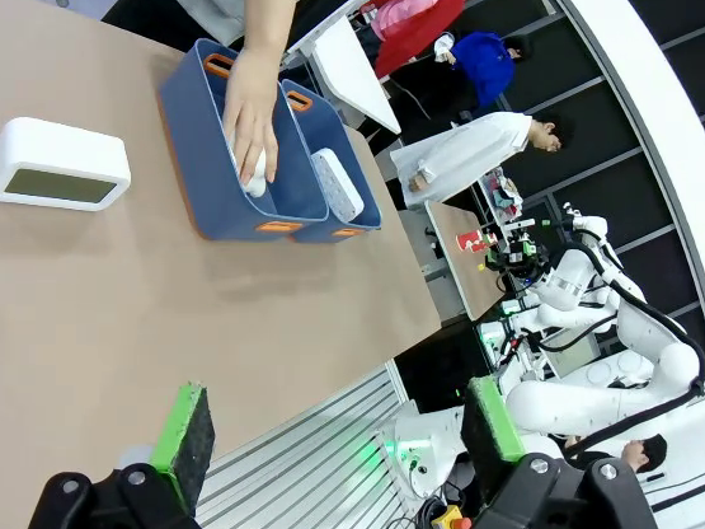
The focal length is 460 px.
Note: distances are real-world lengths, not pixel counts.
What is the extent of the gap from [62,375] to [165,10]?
0.741m

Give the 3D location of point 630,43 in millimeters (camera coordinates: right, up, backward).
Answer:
(2754, 2173, -3594)

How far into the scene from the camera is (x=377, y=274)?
3.218 ft

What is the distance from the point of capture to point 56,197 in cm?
36.6

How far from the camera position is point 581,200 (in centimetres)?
418.0

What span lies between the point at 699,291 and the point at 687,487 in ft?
6.142

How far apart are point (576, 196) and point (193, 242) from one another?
4.435 m

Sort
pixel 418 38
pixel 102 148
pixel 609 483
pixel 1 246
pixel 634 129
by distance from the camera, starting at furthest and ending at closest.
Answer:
pixel 634 129
pixel 418 38
pixel 102 148
pixel 1 246
pixel 609 483

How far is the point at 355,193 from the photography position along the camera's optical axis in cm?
81.4

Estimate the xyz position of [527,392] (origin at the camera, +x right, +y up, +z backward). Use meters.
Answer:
(0.367, -0.265, -0.891)

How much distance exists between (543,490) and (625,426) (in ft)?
2.935

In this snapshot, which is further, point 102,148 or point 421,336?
point 421,336

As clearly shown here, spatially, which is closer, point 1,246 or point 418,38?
point 1,246

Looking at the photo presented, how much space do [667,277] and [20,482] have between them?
193.03 inches

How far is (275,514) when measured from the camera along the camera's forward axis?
0.644 meters

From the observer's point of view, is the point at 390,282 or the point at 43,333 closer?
the point at 43,333

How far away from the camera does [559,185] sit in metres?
4.263

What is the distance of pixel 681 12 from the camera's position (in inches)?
128.57

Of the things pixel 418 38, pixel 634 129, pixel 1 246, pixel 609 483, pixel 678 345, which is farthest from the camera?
pixel 634 129

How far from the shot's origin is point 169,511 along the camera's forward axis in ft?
0.264

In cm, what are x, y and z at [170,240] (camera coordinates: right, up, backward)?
(-21.1, 2.8, -50.7)

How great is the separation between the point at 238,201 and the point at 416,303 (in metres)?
0.687

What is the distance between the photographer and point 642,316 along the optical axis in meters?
0.882
